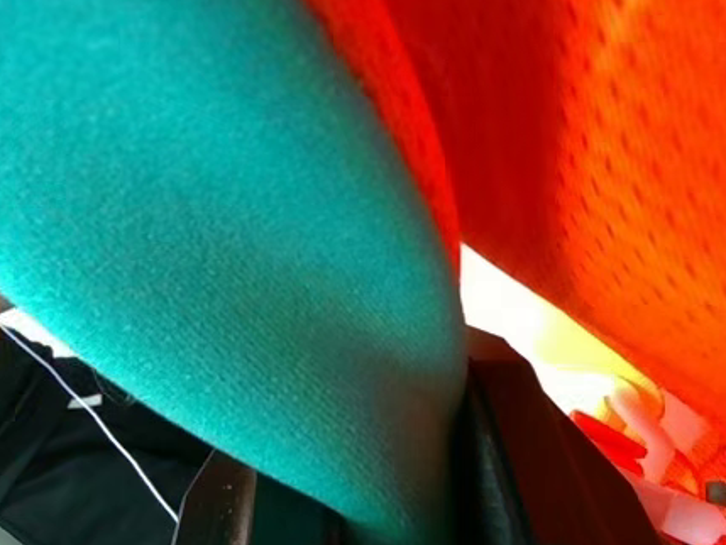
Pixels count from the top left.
How far do you reckon the teal strap located at (305, 322) is from the spot at (623, 185)?
(A) 3.6 cm
(B) 2.5 cm
A
What distance is the teal strap located at (305, 322) from the camera at?
(A) 3.3 cm
(B) 9.3 cm
(C) 5.6 cm
(D) 2.0 cm
C
i need the depth for the spot at (342, 510)
(A) 6.2 cm
(B) 3.1 cm
A
Length of the straight line joining the spot at (418, 429) and the spot at (351, 342)?
1.3 cm.
Determine the distance from the spot at (687, 178) to the spot at (584, 78).
1.3 cm.
camera to the spot at (445, 261) distance pls
(A) 6.2 cm
(B) 11.3 cm
A
Depth estimate for the spot at (351, 342), please.
(A) 3.2 cm
(B) 1.8 cm
(C) 5.8 cm
C
